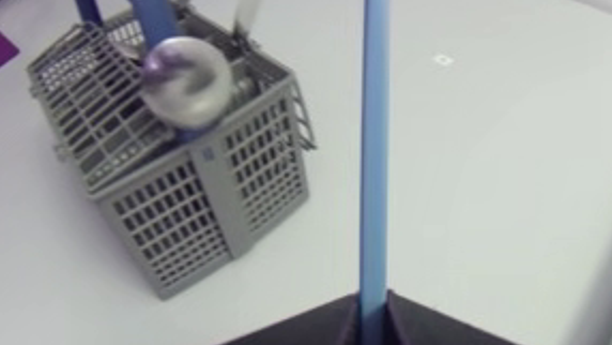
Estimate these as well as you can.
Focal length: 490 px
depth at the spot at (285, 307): 32.3 centimeters
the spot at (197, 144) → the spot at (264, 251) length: 11.8 centimeters
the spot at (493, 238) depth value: 33.6 centimeters
